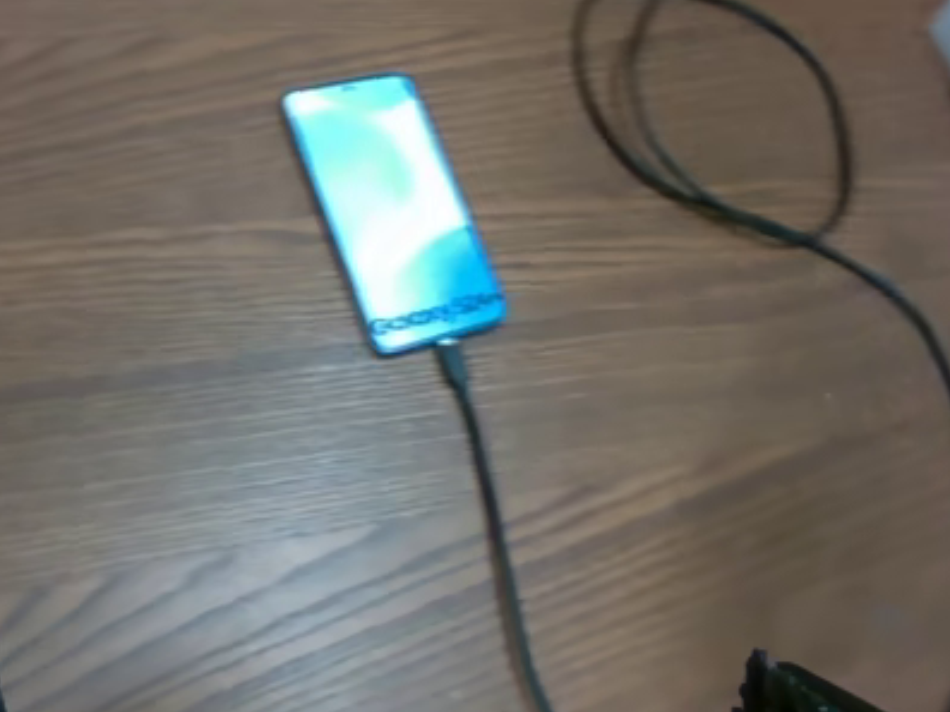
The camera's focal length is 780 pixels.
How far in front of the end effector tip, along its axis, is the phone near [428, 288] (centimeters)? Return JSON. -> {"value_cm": 31.5}
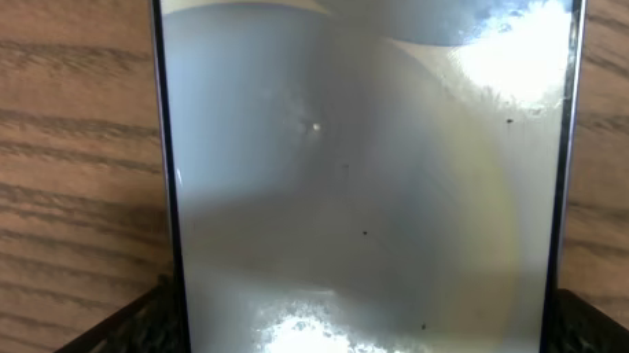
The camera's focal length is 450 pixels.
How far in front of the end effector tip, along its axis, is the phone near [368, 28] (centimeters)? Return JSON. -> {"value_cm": 0.7}
